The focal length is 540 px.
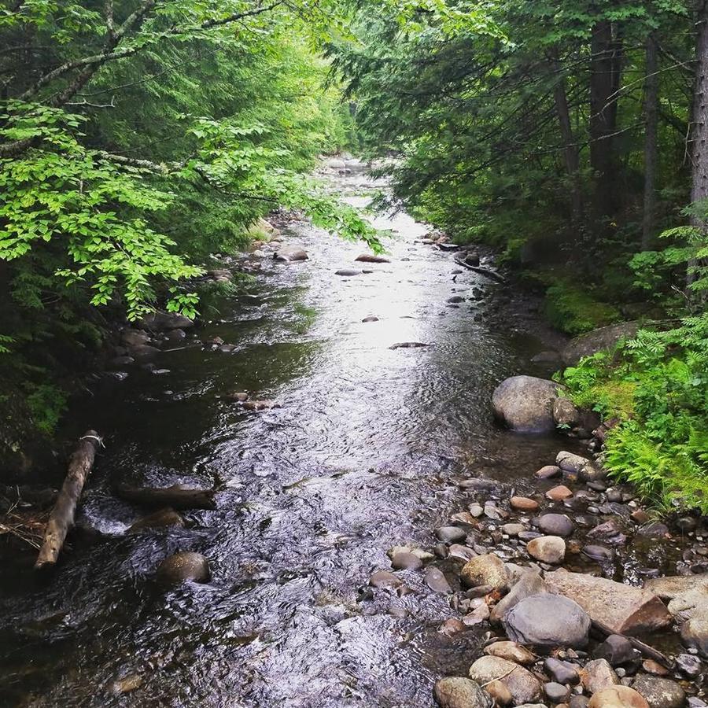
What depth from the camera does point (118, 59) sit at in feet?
25.5

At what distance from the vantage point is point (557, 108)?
12.4 metres

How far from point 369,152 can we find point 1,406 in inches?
397

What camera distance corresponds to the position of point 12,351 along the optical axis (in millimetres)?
7613

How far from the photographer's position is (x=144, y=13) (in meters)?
7.49

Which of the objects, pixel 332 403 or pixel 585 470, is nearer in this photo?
pixel 585 470

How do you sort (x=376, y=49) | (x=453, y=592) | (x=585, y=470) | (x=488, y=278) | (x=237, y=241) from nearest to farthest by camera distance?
(x=453, y=592) → (x=585, y=470) → (x=376, y=49) → (x=237, y=241) → (x=488, y=278)

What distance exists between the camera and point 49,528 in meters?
6.21

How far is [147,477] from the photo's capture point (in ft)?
25.4

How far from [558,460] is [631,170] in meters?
9.04

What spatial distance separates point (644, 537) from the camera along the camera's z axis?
609cm

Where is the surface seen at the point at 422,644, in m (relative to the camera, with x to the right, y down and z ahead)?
(0.62, 2.60, 4.87)

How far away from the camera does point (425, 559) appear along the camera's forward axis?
19.6 feet

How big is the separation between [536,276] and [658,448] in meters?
8.45

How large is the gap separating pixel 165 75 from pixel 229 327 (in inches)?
254

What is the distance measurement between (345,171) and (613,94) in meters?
39.7

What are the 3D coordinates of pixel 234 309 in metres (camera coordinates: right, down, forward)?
(-3.41, -1.26, 15.49)

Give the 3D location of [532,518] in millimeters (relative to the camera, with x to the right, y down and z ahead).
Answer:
(2174, 1992, 6613)

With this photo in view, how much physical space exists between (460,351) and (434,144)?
4.84 metres

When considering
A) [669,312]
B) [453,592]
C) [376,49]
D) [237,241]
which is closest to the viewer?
[453,592]

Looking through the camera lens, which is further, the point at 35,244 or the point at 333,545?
the point at 35,244

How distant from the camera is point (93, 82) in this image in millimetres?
7918
